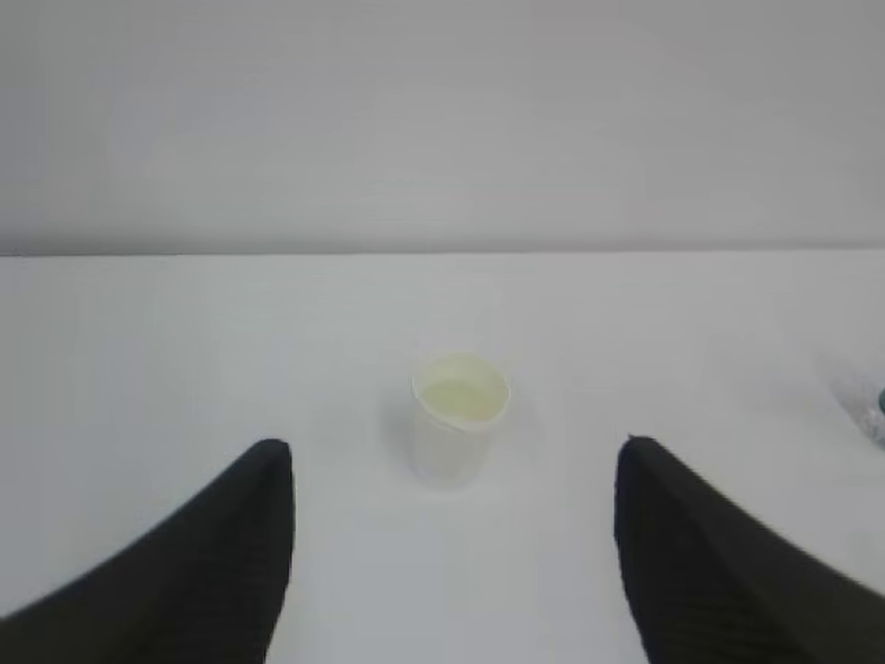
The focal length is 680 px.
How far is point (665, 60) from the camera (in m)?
0.63
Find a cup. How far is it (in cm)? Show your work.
Pixel: (459, 390)
Edges: (461, 353), (463, 483)
Size in the image = sqrt((463 - 461)**2 + (483 - 353)**2) = 130 px
Actual size ~ 9.5 cm
Distance = focal length * actual size / size in the image = 680 * 9.5 / 130 = 49.7 cm
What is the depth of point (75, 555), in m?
0.42
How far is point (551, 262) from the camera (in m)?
0.73
